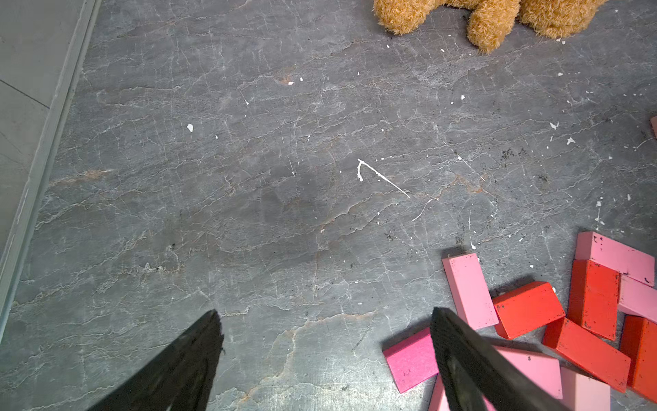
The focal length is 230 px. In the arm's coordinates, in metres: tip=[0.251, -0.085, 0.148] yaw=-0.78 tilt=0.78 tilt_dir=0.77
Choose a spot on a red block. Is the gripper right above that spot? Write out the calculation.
Red block: at (528, 307)
Spot straight below the gripper: (325, 297)
Offset right in the picture ~ 0.184 m
Offset up in the picture ~ -0.008 m
Picture right, in the arm's axes = (cos(yaw), sin(yaw)) = (cos(-0.78), sin(-0.78)) = (0.711, -0.703)
Picture up, in the arm's axes = (-sin(yaw), cos(yaw)) = (0.703, 0.711)
Move = offset right * picture right + offset up * picture up = 0.184 * (0.711, -0.703) + (-0.008) * (0.703, 0.711) = (0.125, -0.135) m
Goal = tip + move = (0.251, -0.085) + (0.125, -0.135) = (0.376, -0.220) m
Distance to move = sqrt(0.125**2 + (-0.135)**2) = 0.184 m
Lined up (within 0.02 m)? 0.184 >= 0.02, so no
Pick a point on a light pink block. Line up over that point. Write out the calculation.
Light pink block: at (587, 394)
Spot straight below the gripper: (325, 297)
Offset right in the picture ~ 0.217 m
Offset up in the picture ~ -0.070 m
Picture right, in the arm's axes = (cos(yaw), sin(yaw)) = (cos(-0.78), sin(-0.78)) = (0.711, -0.703)
Picture up, in the arm's axes = (-sin(yaw), cos(yaw)) = (0.703, 0.711)
Move = offset right * picture right + offset up * picture up = 0.217 * (0.711, -0.703) + (-0.070) * (0.703, 0.711) = (0.105, -0.202) m
Goal = tip + move = (0.251, -0.085) + (0.105, -0.202) = (0.356, -0.287) m
Distance to move = sqrt(0.105**2 + (-0.202)**2) = 0.228 m
Lined up to begin with (within 0.02 m)? 0.228 >= 0.02, so no
